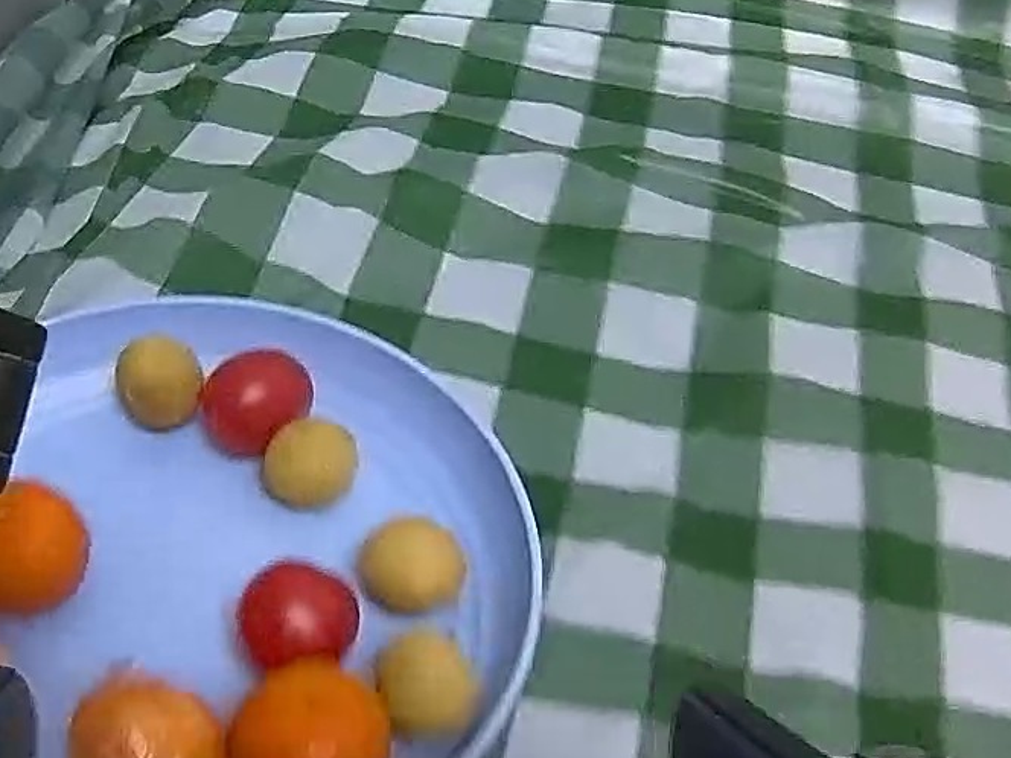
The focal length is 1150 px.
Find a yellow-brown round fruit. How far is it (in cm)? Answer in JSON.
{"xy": [308, 463], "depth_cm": 31.5}
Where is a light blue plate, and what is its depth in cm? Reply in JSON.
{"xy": [181, 518], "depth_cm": 31.8}
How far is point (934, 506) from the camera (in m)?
0.323
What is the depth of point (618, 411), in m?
0.359
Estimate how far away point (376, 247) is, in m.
0.397
